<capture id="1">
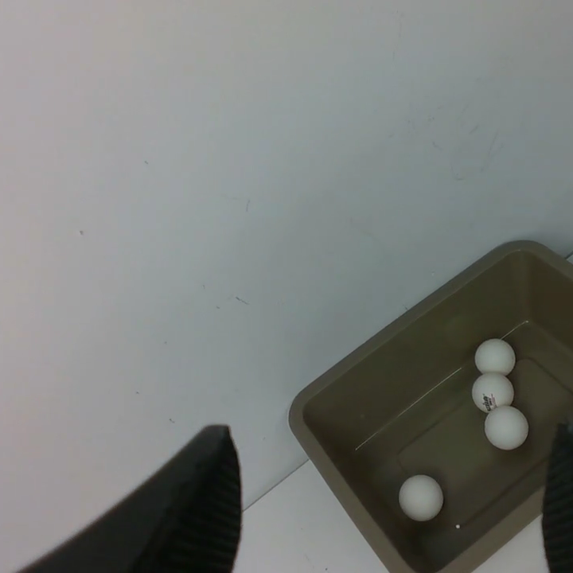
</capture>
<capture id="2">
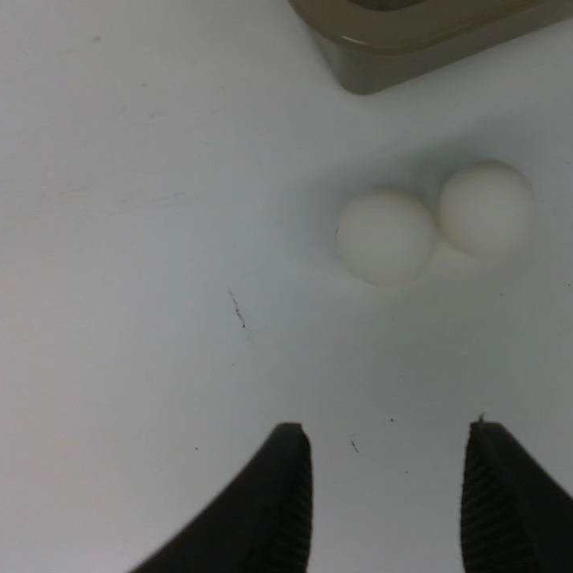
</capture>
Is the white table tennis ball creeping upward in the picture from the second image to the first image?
no

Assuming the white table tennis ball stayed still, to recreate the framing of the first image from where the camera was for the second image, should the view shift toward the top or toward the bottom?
toward the top

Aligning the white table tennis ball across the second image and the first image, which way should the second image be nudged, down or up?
down

